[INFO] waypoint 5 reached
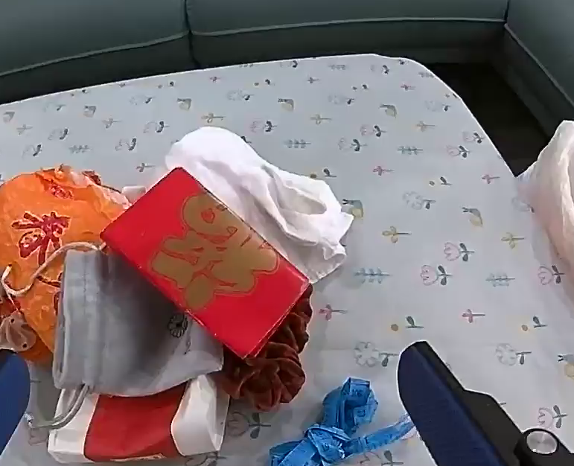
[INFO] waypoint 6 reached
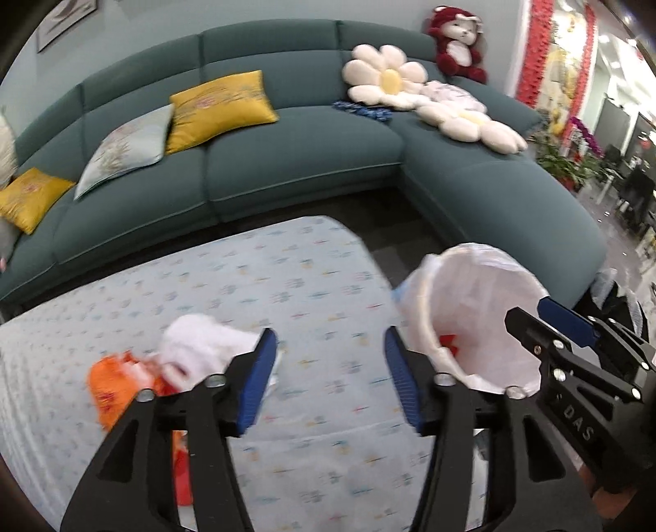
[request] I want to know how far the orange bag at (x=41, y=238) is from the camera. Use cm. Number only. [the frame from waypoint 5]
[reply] 22.8
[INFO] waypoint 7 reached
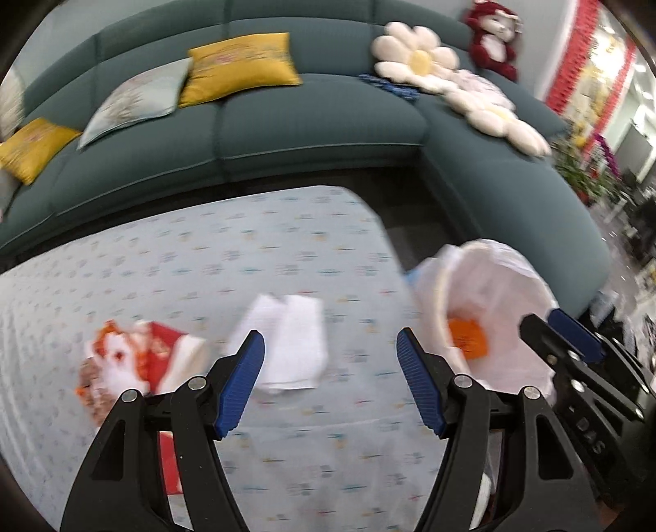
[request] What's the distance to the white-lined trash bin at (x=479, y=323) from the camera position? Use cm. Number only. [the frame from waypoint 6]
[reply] 43.8
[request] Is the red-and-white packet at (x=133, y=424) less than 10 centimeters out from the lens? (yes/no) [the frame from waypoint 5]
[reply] no
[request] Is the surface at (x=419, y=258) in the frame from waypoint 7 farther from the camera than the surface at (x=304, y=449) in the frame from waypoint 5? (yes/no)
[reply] yes
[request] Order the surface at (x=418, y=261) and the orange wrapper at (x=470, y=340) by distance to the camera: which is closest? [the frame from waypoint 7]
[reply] orange wrapper at (x=470, y=340)
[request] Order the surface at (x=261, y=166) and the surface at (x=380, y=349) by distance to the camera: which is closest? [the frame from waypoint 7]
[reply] surface at (x=380, y=349)
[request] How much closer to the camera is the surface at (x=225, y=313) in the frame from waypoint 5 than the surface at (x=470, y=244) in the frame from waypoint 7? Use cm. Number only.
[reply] 11.9
